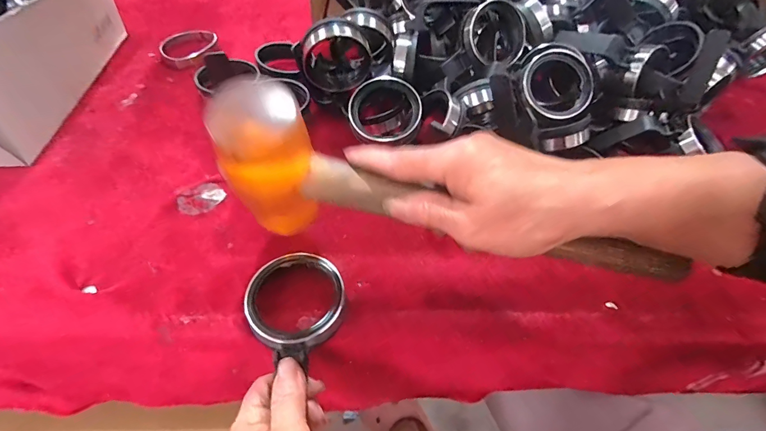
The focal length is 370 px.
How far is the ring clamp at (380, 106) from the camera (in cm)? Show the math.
Edge pixels: (347, 110), (422, 110)
Actual size: about 7.5 cm
Apparent size = 422 - 347 = 75 px
Depth = focal length * actual size / apparent size = 370 * 7.5 / 75 = 37.0 cm
